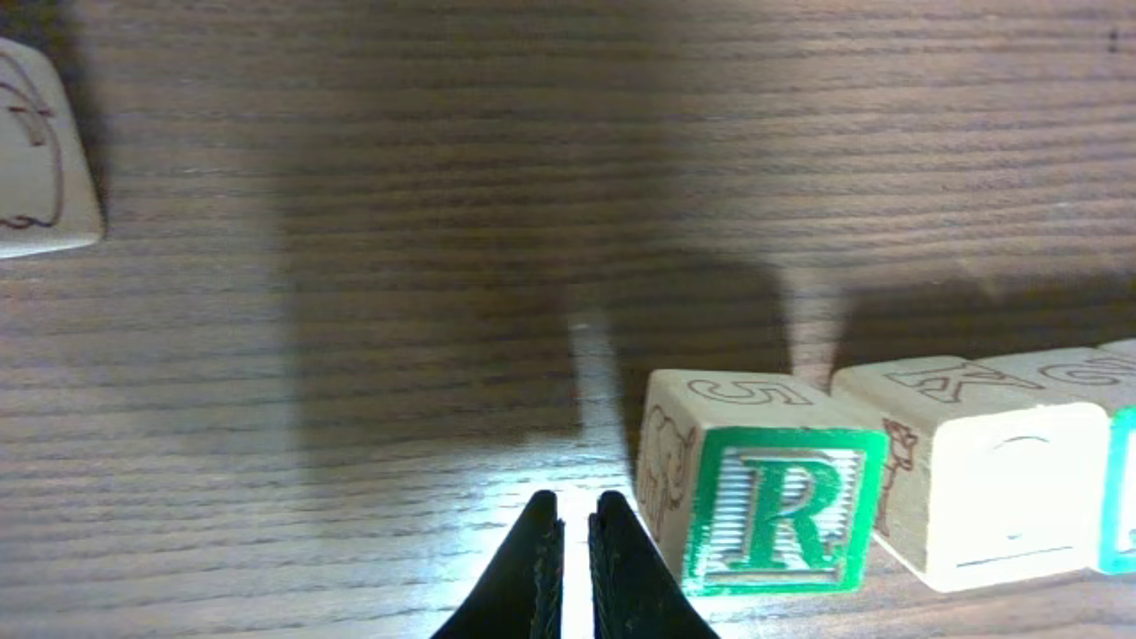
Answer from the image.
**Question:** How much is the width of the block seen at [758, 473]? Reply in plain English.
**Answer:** For the block seen at [758, 473], the width is 4.0 centimetres.

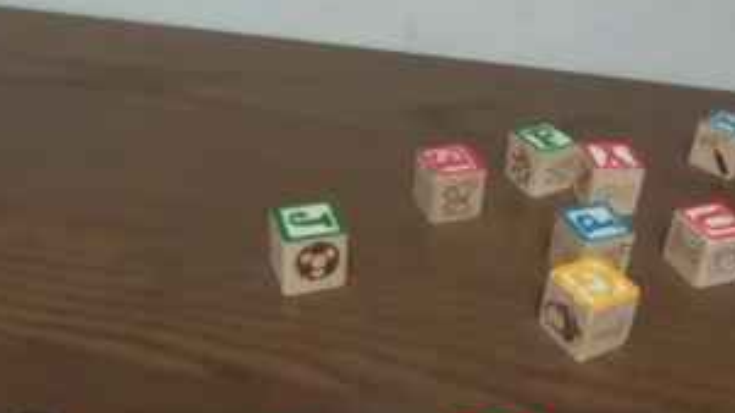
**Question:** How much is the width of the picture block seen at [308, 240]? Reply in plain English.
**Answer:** For the picture block seen at [308, 240], the width is 3.5 centimetres.

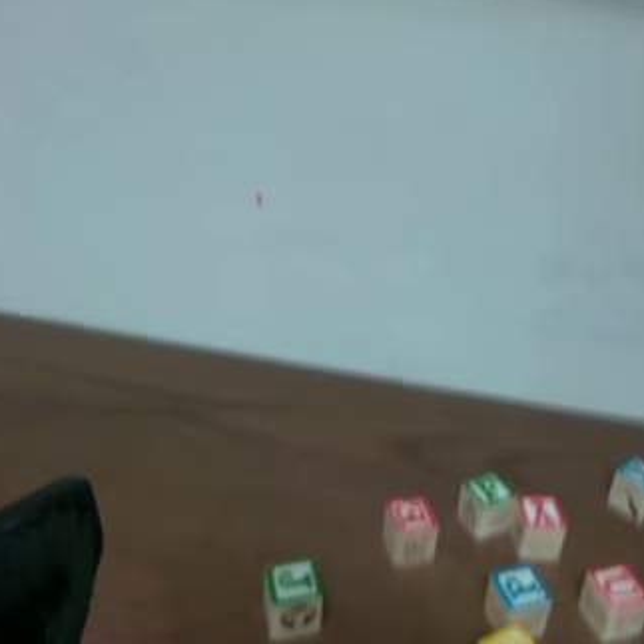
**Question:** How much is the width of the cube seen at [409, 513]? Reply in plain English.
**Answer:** For the cube seen at [409, 513], the width is 3.7 centimetres.

